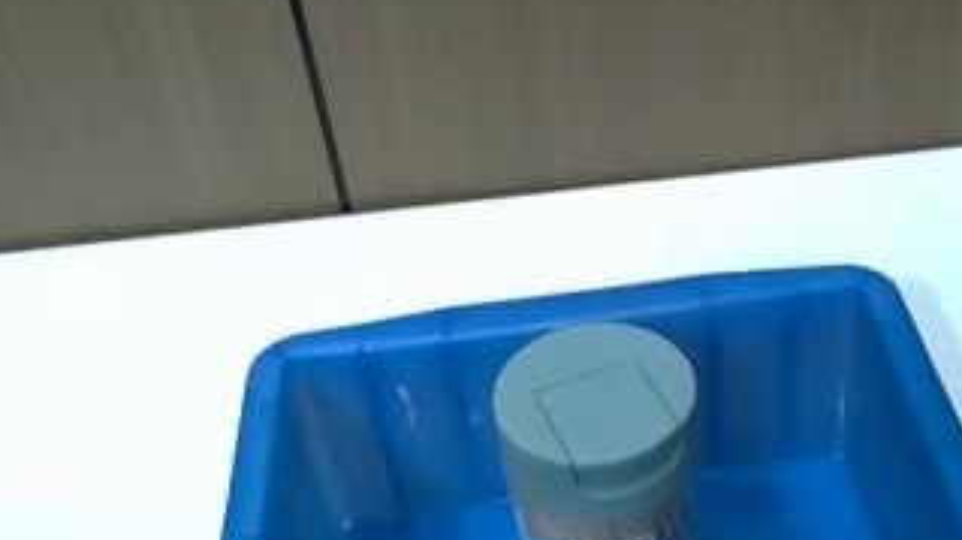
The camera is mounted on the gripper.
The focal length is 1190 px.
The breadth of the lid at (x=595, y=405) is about 0.047 metres.
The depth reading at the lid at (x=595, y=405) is 0.278 metres.
